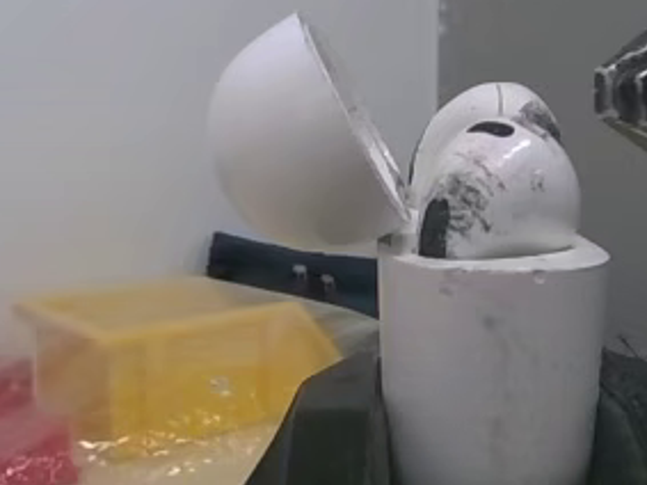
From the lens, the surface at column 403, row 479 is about 8 centimeters away.
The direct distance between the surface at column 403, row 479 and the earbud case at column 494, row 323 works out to 2 centimeters.
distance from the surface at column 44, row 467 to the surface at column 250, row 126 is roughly 45 centimeters
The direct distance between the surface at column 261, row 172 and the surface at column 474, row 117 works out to 2 centimeters.
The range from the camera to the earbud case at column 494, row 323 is 7 centimeters.
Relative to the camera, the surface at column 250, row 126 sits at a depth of 8 centimeters.
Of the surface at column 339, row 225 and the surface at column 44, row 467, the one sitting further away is the surface at column 44, row 467.
